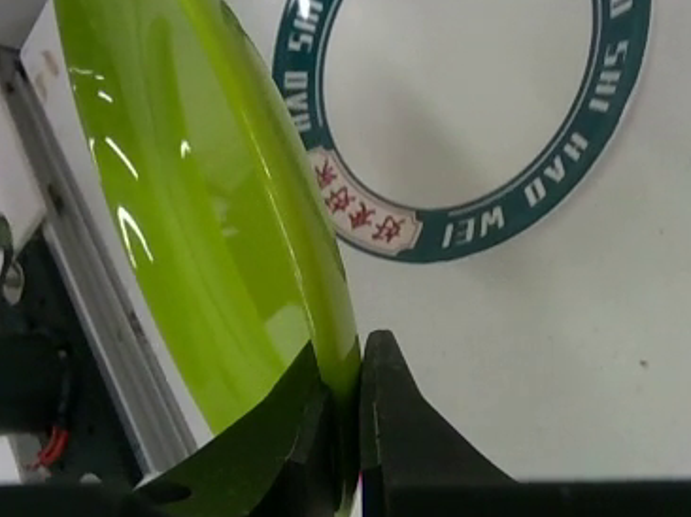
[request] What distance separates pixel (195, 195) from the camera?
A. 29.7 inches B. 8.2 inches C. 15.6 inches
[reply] B
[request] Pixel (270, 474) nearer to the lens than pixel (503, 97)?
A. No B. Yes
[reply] B
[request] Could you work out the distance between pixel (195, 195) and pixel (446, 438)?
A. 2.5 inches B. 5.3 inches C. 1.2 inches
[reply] B
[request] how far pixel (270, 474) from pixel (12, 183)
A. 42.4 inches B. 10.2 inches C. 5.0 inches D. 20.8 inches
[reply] D
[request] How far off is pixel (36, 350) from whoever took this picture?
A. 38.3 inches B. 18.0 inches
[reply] B
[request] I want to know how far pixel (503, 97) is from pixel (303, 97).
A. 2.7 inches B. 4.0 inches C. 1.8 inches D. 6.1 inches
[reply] B
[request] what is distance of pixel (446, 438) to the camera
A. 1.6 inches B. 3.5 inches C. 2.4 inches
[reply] B
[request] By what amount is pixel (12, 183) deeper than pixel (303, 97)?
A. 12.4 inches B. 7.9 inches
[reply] B
